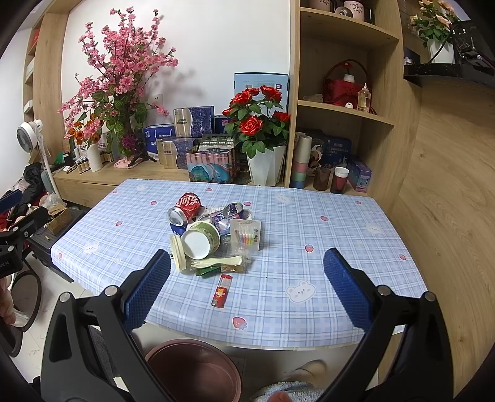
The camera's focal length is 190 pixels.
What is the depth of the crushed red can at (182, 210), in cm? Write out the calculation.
Actual size: about 10.8 cm
Edge pixels: (171, 224), (197, 195)
Apparent size = sqrt((197 - 171)^2 + (224 - 195)^2) = 39 px
Distance = focal length * actual size / apparent size = 190 * 10.8 / 39 = 52.6 cm
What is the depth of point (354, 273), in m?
0.080
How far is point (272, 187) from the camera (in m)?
0.779
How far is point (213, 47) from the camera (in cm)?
80.7
